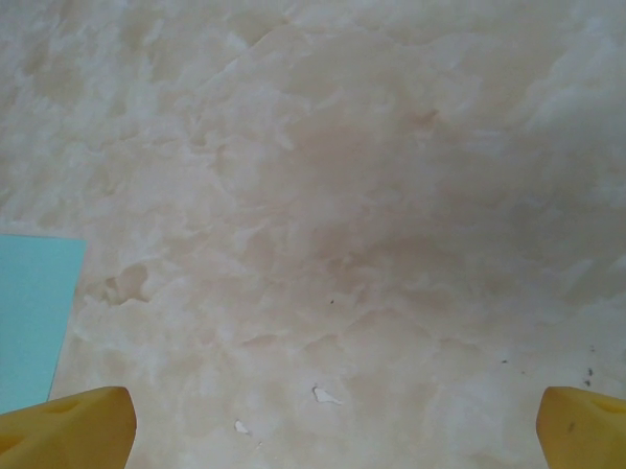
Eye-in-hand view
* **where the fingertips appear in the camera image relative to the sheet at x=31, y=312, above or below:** below
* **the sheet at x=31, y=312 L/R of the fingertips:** left
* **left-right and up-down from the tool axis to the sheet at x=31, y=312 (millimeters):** left by 232 / down by 105
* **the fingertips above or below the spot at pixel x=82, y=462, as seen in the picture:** above
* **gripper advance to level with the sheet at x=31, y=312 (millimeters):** 193
